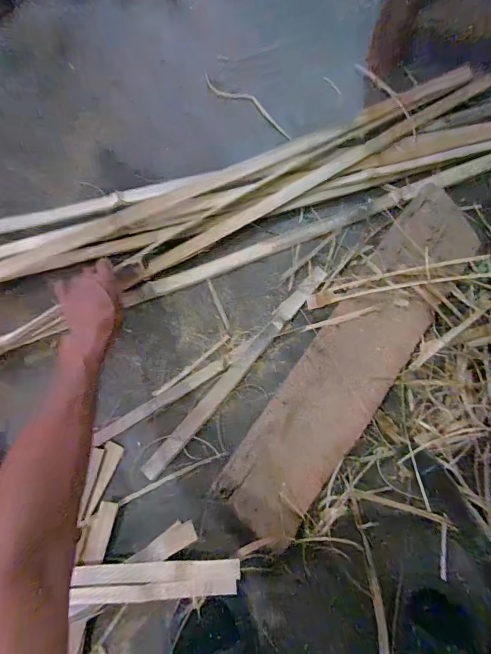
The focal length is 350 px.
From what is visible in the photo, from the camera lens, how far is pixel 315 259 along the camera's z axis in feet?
1.850

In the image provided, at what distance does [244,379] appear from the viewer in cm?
53.2

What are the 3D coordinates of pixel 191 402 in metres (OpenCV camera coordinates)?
(-0.079, 0.110, 0.527)

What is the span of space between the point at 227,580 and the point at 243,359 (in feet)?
0.907

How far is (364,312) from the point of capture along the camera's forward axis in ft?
1.651

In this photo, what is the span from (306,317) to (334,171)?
25.9 cm

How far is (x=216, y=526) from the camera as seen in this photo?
18.75 inches

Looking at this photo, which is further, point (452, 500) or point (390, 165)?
point (390, 165)

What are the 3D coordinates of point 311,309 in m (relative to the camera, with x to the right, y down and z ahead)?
(0.099, -0.027, 0.531)

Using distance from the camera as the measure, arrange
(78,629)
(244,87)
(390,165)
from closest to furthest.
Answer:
(78,629) < (390,165) < (244,87)

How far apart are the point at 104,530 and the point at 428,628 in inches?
16.82

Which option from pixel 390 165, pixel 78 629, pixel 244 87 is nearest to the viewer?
pixel 78 629

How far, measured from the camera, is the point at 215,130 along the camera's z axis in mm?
637

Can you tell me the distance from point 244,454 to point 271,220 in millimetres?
363

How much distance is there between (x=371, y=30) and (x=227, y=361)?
66.0cm

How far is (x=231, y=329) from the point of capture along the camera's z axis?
1.791ft

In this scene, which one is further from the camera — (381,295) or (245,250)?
(245,250)

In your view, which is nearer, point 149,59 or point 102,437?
point 102,437

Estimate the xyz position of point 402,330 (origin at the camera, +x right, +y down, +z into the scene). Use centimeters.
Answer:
(22.1, 0.4, 50.1)

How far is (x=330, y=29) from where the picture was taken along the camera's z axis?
648 mm

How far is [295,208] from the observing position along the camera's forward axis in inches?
22.96

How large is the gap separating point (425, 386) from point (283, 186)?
0.379 m

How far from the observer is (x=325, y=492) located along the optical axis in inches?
18.71
